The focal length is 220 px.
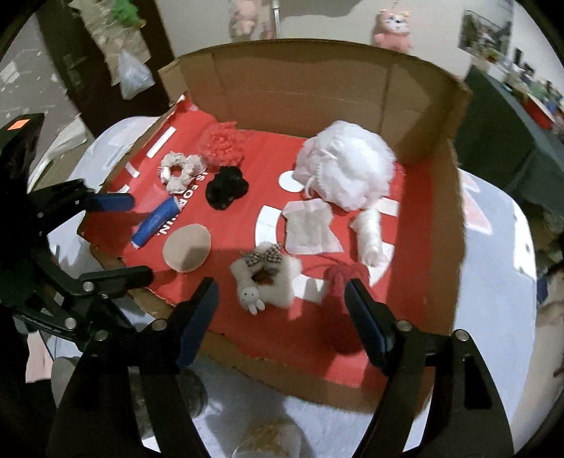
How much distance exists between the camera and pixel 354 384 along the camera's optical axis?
0.423 feet

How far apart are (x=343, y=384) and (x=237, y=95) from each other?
338 millimetres

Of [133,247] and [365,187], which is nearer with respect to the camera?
[365,187]

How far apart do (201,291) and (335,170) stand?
0.14 meters

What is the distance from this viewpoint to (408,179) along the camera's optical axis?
223 millimetres

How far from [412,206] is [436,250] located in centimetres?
7.1

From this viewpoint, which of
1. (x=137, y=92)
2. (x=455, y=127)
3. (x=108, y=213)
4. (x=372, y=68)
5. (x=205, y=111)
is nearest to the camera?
(x=455, y=127)

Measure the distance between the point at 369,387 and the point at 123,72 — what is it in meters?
1.48

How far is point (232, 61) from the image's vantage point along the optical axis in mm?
207

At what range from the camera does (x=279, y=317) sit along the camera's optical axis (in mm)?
169

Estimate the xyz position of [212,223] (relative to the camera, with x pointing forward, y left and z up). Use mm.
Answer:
(223, 72, 1)

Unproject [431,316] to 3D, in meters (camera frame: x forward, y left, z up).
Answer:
(0.113, -0.104, -0.063)

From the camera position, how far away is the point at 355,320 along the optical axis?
93 mm

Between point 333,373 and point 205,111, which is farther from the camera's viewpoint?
point 205,111

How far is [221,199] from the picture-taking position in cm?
21.6

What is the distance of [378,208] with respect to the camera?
8.35 inches

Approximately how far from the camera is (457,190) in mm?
126
